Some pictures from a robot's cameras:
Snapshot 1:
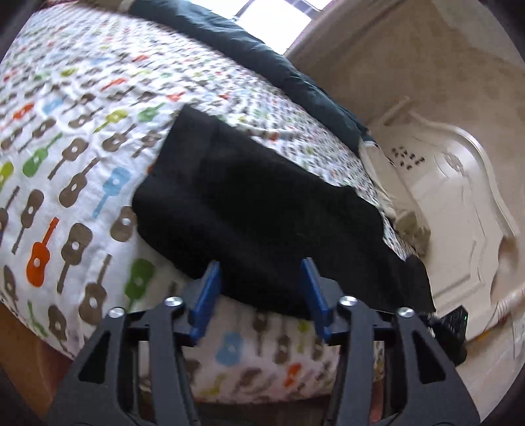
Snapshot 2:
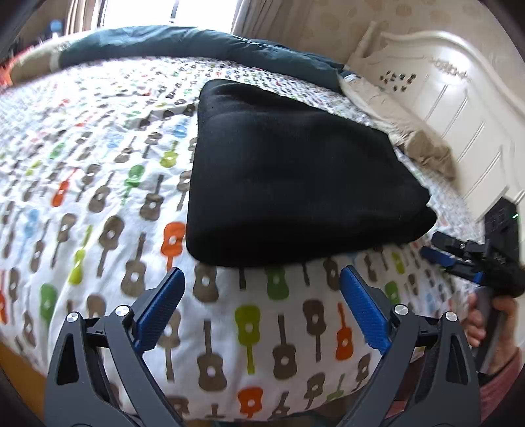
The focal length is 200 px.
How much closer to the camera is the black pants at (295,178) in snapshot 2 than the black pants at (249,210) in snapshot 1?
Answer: 2.2 in.
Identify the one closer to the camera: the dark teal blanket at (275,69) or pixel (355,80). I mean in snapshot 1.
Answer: The dark teal blanket at (275,69).
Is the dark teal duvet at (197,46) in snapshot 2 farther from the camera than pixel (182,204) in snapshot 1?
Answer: Yes.
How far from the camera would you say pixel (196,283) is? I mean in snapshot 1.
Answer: 3.5 in.
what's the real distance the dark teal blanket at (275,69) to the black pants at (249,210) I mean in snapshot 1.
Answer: 26.4 in.
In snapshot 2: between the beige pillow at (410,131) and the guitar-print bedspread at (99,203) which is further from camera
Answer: The beige pillow.
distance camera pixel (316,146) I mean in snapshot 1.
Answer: 19.4 in.
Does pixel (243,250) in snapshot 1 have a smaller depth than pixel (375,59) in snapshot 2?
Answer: Yes.
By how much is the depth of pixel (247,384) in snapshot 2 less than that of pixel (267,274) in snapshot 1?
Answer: 2.4 in.
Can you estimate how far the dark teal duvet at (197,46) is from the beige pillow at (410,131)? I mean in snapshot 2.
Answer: 28.1 in.
